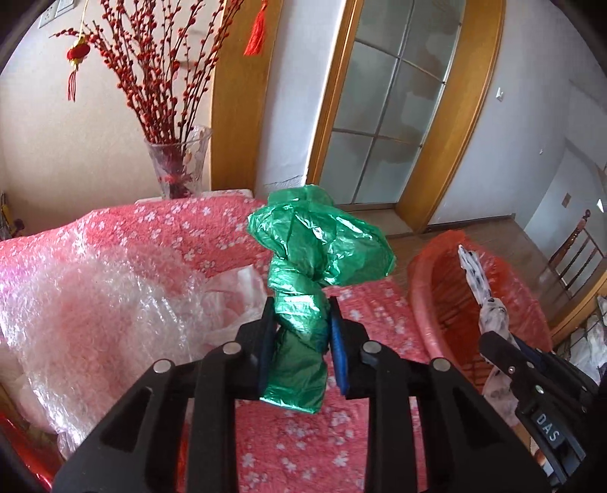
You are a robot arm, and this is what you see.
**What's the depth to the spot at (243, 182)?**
79.0 centimetres.

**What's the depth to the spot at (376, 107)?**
107.1 centimetres.

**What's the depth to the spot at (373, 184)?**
148.6 centimetres.

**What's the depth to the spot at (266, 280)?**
20.4 centimetres.

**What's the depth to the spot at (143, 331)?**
12.3 centimetres.

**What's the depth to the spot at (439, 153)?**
123.1 centimetres.

